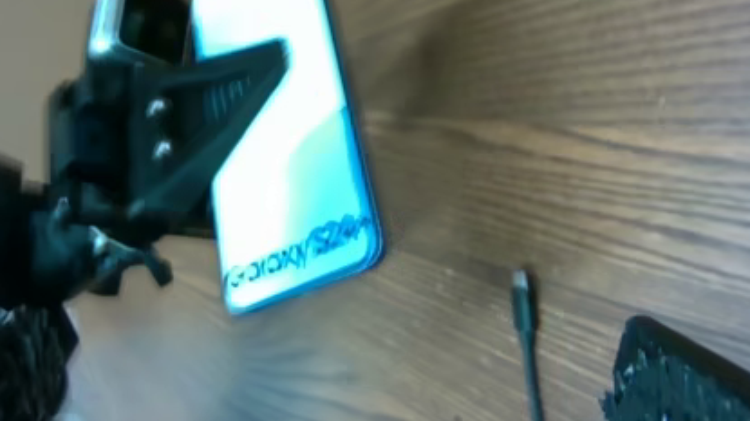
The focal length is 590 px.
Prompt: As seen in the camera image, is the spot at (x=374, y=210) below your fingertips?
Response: No.

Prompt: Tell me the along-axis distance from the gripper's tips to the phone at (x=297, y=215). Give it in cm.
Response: It's 10.6cm.

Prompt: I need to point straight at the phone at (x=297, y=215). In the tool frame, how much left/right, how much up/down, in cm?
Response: It's 1.7cm left and 4.4cm down.

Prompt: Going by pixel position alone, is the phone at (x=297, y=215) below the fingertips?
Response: No.

